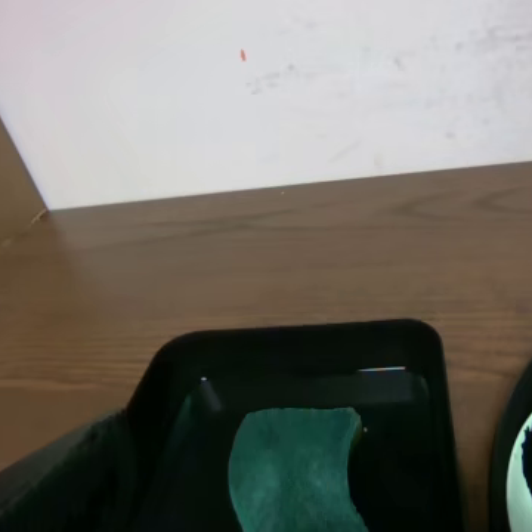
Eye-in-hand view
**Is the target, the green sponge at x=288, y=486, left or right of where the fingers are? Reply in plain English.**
From the hand's current position, the green sponge at x=288, y=486 is to the left.

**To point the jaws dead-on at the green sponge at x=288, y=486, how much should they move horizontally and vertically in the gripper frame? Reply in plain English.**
The sideways and vertical offset from the gripper's axis to the green sponge at x=288, y=486 is 0.020 metres left and 0.129 metres down.

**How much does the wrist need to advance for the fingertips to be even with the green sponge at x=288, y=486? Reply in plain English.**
The remaining forward travel before the fingers are even with the green sponge at x=288, y=486 is 0.093 metres.

